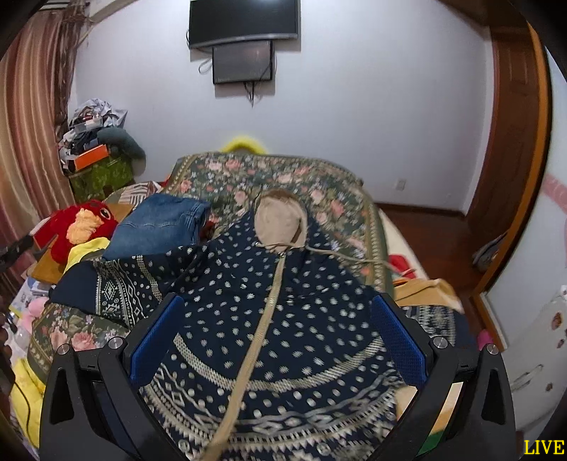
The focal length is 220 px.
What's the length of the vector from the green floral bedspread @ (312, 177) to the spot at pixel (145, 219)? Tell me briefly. Roughly 51.6cm.
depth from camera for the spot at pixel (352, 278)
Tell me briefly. Around 37.4cm.
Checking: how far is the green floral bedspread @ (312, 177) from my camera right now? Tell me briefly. Estimated at 69.3cm.
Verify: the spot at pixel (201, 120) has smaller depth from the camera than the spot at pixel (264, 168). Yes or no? No
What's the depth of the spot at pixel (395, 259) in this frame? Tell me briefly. About 49.9cm.
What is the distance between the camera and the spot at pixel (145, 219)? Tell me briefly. Around 47.3cm.
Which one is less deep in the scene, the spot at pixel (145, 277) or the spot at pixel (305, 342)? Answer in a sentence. Pretty sure it's the spot at pixel (305, 342).
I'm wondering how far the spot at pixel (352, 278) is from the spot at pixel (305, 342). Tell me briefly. Roughly 15.4cm.
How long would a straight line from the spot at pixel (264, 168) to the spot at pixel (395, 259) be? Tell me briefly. Looks like 56.0cm.
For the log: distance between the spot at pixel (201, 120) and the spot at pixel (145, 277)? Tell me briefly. Looks like 136.4cm.
